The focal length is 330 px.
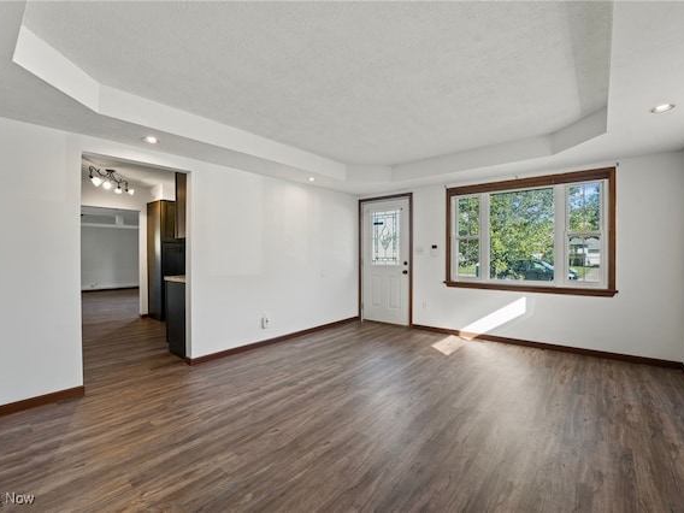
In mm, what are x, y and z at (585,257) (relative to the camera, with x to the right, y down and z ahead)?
(3110, 6, 4053)

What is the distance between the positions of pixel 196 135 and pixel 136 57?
3.20ft

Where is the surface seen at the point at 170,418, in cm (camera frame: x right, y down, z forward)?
(-136, 129, 265)

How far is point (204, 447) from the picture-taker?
2.26 metres

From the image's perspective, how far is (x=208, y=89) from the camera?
2676 millimetres

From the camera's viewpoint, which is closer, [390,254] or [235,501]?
[235,501]

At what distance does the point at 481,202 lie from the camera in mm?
4870

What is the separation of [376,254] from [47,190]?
15.0 feet

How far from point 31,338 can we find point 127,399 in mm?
925

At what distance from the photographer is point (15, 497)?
182 centimetres

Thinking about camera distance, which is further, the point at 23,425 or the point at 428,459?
the point at 23,425

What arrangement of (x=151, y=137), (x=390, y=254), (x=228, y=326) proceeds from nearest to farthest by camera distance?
(x=151, y=137), (x=228, y=326), (x=390, y=254)

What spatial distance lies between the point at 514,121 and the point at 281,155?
2618 millimetres

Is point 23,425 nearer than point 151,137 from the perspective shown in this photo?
Yes

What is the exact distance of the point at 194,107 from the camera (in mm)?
3013

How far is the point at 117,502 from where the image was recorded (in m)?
1.77

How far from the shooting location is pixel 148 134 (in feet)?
10.0

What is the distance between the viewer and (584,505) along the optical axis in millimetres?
1659

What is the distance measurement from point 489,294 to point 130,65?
4773 millimetres

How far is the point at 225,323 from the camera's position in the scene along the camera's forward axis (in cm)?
420

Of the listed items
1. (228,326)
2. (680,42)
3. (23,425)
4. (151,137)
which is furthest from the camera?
(228,326)

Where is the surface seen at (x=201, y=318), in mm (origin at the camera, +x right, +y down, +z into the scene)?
(-1662, 738, 3958)

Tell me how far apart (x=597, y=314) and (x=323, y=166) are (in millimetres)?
4023
